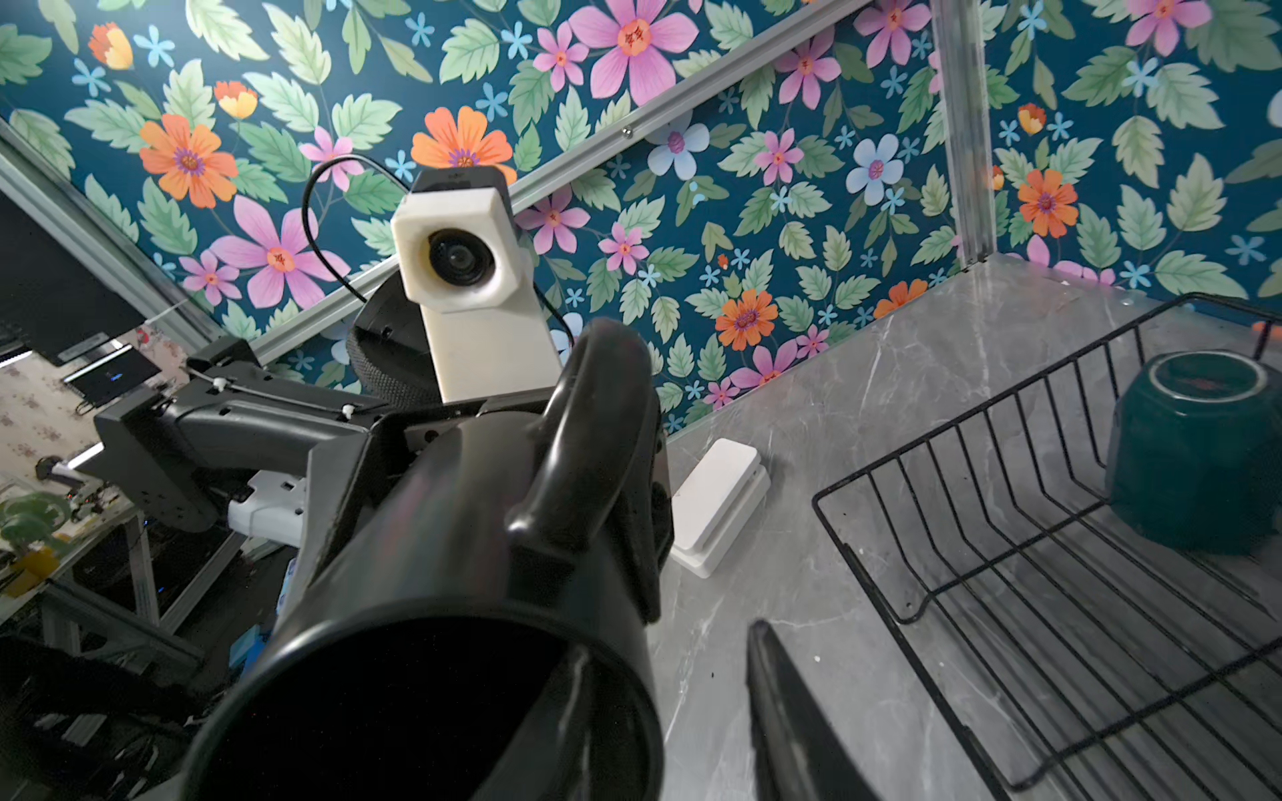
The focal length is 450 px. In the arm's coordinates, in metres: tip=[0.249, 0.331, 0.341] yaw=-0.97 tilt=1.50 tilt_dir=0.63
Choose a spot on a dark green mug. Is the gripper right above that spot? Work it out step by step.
Dark green mug: at (1195, 448)
Spot straight below the gripper: (666, 642)
Error right in the image: about 0.260 m
Error up in the image: about 0.155 m
Image right, in the arm's axes = (cos(yaw), sin(yaw)) = (cos(-0.97), sin(-0.97)) = (0.565, -0.825)
Image up, in the arm's axes = (-sin(yaw), cos(yaw)) = (0.825, 0.565)
Move = error right * image right + error up * image up = 0.260 * (0.565, -0.825) + 0.155 * (0.825, 0.565) = (0.275, -0.127) m
New position = tip + move = (0.249, 0.331) + (0.275, -0.127) = (0.524, 0.204) m
Distance to move = sqrt(0.275^2 + (-0.127)^2) = 0.303 m
Lined up (within 0.02 m)? 0.303 >= 0.02, so no
